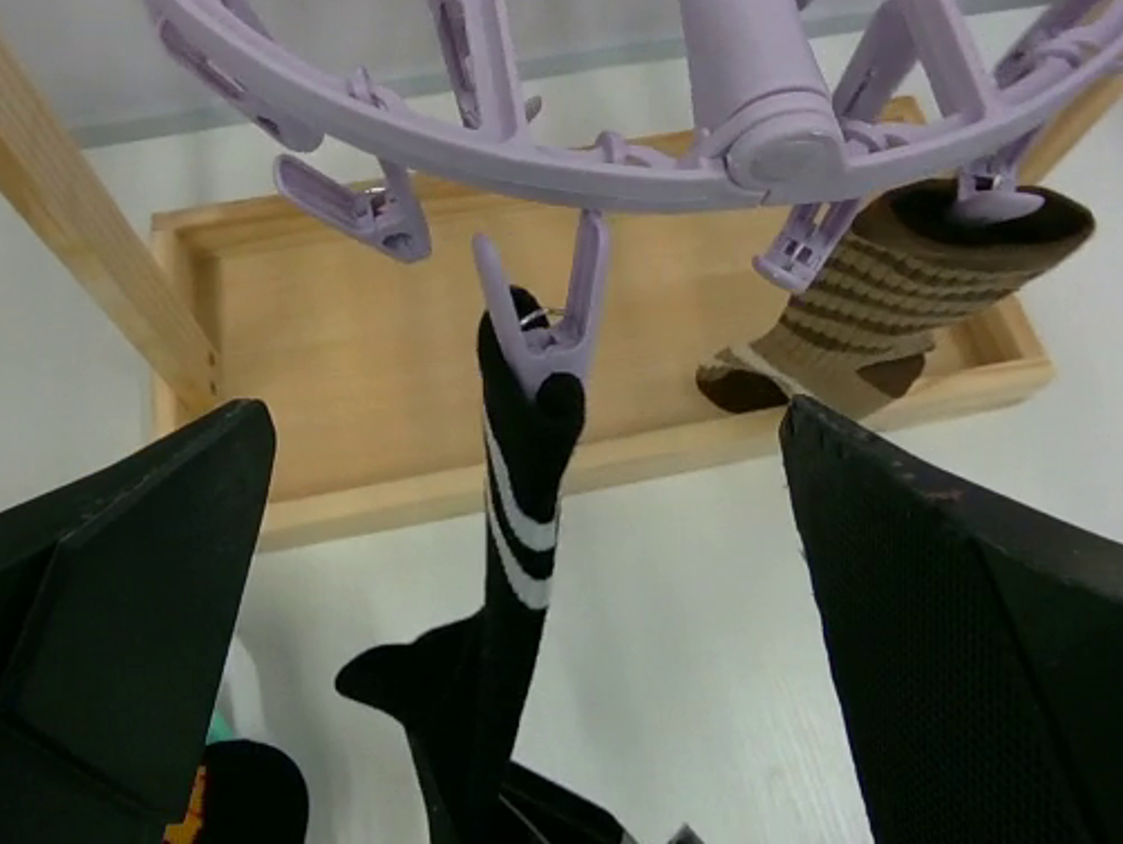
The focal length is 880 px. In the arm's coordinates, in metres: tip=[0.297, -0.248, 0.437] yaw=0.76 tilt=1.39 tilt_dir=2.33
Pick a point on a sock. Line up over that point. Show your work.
Sock: pixel (453, 686)
Where the gripper would land: (512, 519)
Error right in the image ≈ -0.019 m
Error up in the image ≈ -0.022 m
Image right, in the arm's axes = (cos(yaw), sin(yaw)) = (cos(0.76), sin(0.76)) = (0.725, 0.689)
Image up, in the arm's axes = (-sin(yaw), cos(yaw)) = (-0.689, 0.725)
Move = error right · image right + error up · image up = -0.019 · (0.725, 0.689) + (-0.022) · (-0.689, 0.725) = (0.001, -0.029) m
Target = tip + move = (0.297, -0.248) + (0.001, -0.029) = (0.298, -0.277) m
Length of the move = √(0.001² + (-0.029)²) = 0.029 m
Lined up already (within 0.02 m)? 0.029 ≥ 0.02, so no
